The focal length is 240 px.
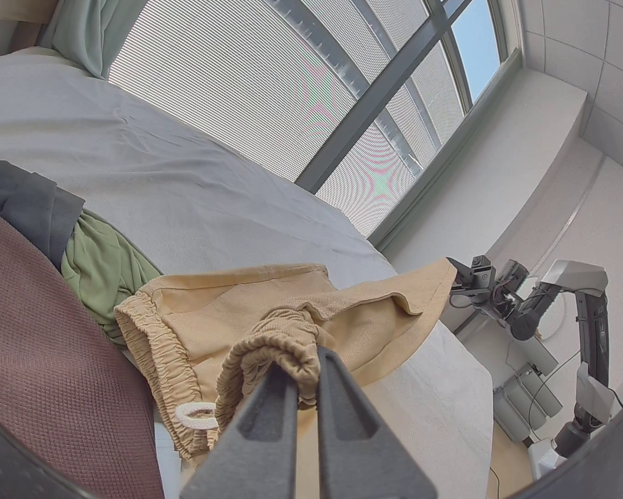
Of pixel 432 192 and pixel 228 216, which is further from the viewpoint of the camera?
pixel 432 192

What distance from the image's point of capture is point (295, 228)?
28.82 inches

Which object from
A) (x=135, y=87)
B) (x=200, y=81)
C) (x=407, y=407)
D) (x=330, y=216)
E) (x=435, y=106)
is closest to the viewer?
(x=407, y=407)

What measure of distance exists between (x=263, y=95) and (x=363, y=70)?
27.21 inches

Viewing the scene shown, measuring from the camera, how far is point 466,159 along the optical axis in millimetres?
1901

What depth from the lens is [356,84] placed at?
1.28 m

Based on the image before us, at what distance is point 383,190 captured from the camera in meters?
1.97

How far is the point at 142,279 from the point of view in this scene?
0.620 feet

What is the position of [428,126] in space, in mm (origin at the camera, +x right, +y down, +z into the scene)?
(1017, -1033, 1738)

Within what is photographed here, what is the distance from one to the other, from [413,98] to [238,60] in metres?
1.28

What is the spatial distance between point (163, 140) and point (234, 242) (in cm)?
41.4

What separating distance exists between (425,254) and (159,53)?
234.3 cm

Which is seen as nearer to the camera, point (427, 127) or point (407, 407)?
point (407, 407)

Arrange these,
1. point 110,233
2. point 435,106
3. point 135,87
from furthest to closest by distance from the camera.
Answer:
point 435,106 > point 135,87 > point 110,233

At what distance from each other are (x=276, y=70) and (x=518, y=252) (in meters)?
2.81

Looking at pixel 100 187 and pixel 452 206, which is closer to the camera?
pixel 100 187

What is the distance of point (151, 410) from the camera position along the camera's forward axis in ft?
0.45

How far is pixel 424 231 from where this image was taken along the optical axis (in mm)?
2090

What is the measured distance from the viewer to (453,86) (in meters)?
1.57

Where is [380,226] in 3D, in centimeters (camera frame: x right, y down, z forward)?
(66.9, -21.3, 223.6)

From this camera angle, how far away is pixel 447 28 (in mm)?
1112

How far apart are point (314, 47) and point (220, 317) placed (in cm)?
136.0

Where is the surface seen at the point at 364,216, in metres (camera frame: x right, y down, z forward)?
(0.469, -0.286, 2.065)
